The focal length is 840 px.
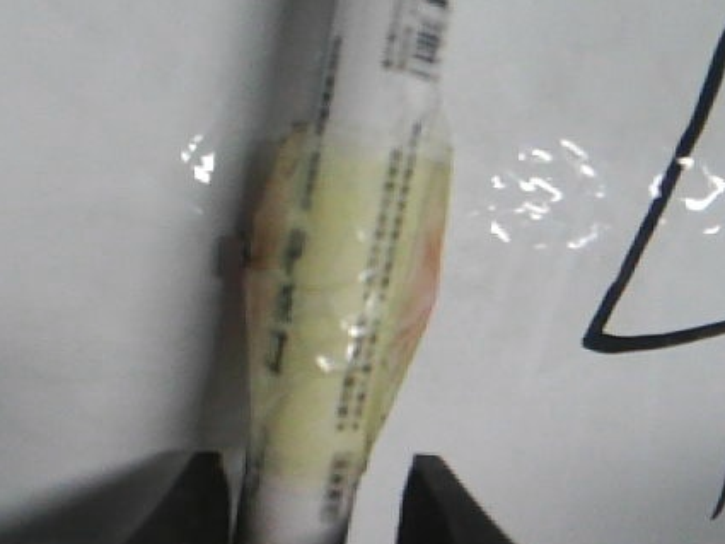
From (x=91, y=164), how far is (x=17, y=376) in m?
0.033

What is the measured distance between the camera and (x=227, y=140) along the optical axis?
0.119 m

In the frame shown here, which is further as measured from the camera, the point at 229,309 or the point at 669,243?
the point at 669,243

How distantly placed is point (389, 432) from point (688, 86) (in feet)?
0.258

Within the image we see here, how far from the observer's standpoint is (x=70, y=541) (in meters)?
0.131

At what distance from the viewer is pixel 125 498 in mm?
133

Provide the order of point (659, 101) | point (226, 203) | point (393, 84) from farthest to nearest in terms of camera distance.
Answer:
1. point (659, 101)
2. point (226, 203)
3. point (393, 84)

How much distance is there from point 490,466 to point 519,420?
1.0 centimetres

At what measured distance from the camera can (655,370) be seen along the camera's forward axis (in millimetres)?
168

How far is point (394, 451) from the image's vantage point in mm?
151

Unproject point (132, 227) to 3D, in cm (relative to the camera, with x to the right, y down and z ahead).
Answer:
(-3.3, -0.6, 11.9)

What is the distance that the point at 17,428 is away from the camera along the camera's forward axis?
12.3 cm

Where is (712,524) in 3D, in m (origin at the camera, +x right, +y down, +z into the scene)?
(0.077, 0.056, 0.190)

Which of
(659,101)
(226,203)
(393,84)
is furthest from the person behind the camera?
(659,101)

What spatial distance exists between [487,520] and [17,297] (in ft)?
0.230

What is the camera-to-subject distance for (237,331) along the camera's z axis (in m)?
0.130

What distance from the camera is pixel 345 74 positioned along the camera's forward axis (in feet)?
0.328

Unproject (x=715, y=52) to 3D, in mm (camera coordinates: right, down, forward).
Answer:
(60, -37, 148)

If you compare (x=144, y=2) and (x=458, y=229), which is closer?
(x=144, y=2)

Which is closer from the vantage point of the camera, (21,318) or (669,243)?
(21,318)

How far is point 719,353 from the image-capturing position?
0.173m
